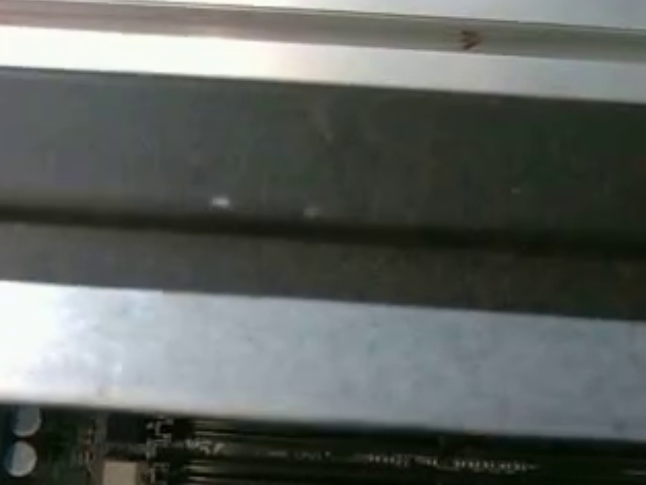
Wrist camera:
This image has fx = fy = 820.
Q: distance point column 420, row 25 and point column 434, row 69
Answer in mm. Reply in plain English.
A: About 13 mm, straight-line.
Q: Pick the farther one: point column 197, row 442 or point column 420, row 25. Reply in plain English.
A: Point column 420, row 25 is farther.
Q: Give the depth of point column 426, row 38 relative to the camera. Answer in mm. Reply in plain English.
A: The camera is 232 mm from point column 426, row 38.
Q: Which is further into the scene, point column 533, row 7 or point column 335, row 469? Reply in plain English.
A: I think point column 533, row 7.
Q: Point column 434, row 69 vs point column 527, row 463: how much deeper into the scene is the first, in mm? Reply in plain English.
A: Roughly 46 mm.
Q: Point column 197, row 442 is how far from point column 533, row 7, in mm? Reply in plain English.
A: That's roughly 146 mm.
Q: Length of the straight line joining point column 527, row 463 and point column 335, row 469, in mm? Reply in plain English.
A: Just about 44 mm.
